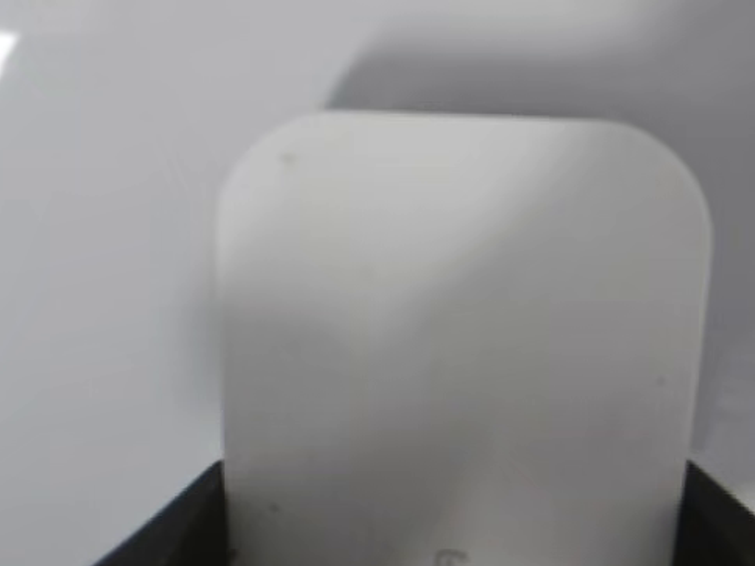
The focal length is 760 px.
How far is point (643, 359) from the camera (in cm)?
9.6
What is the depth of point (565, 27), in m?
0.125
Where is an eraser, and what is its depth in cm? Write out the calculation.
Pixel: (459, 390)
Opposite edges: (225, 429), (690, 429)
Size in the image = 690 − 225 = 465 px
Physical size ≈ 6.1 cm
Depth = focal length × physical size ÷ size in the image = 760 × 6.1 ÷ 465 = 10.0 cm
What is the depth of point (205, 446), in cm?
16.1
